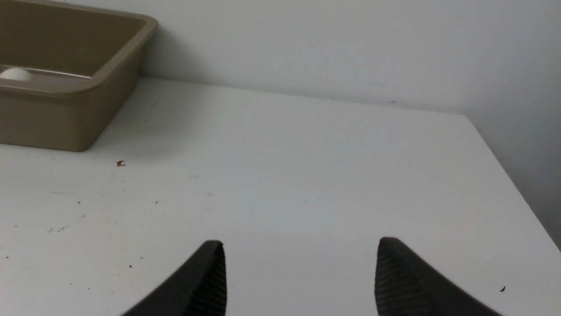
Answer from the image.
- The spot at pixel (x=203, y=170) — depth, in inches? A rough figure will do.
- 17 inches
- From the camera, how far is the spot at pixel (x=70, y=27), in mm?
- 518 millimetres
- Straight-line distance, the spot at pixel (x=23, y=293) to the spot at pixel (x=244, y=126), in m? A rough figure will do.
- 0.30 metres
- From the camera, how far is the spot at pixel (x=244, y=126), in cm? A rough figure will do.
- 51 centimetres
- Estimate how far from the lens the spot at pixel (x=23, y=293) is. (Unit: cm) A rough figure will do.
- 29 centimetres
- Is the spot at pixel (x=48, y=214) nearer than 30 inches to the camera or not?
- yes
